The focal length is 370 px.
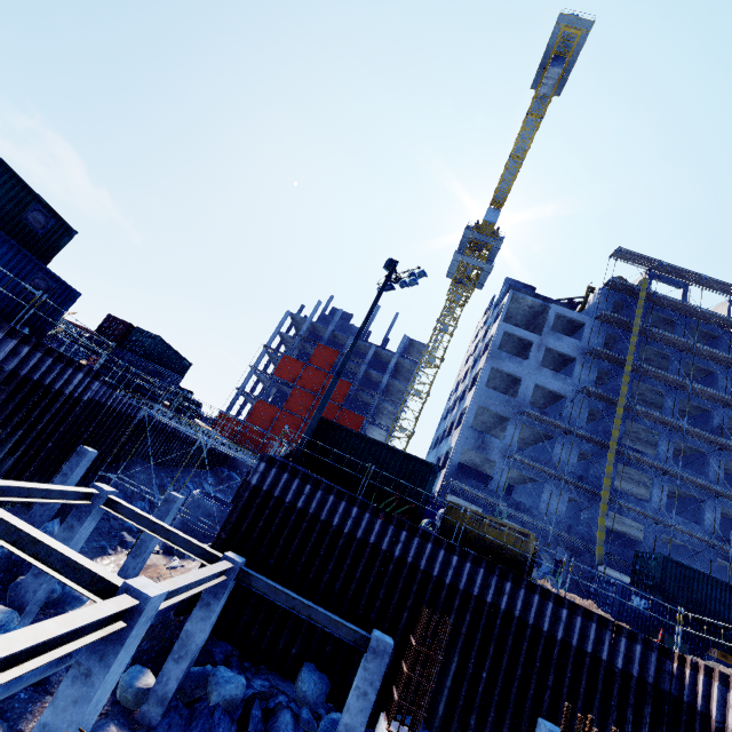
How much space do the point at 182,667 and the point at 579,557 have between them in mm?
27990

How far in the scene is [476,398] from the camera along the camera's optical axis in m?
32.1

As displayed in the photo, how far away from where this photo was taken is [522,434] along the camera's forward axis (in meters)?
34.8

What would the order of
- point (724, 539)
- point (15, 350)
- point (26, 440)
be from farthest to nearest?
point (724, 539) → point (26, 440) → point (15, 350)

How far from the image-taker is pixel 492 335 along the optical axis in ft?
119

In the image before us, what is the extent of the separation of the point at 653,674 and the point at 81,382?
76.5 ft

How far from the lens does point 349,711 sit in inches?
383

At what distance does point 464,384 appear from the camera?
4062cm

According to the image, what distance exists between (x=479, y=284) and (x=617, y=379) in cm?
2494

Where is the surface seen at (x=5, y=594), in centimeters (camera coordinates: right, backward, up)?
(-1183, -1200, -748)

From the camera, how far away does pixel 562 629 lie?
1248cm

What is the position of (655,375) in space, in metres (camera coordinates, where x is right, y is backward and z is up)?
(25.40, -32.06, -0.85)

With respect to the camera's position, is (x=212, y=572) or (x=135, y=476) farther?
(x=135, y=476)

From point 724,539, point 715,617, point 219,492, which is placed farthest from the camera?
point 219,492

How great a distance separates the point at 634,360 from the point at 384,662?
114ft

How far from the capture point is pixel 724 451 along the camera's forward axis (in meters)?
30.5

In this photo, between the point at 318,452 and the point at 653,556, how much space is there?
23337 mm

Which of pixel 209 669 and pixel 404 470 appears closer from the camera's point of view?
pixel 209 669

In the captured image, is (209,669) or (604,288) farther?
(604,288)

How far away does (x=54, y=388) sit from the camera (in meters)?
13.9

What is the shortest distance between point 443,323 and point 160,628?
136 feet

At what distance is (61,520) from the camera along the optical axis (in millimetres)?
20281

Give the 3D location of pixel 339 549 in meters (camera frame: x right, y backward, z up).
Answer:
(-0.98, -13.36, -6.70)
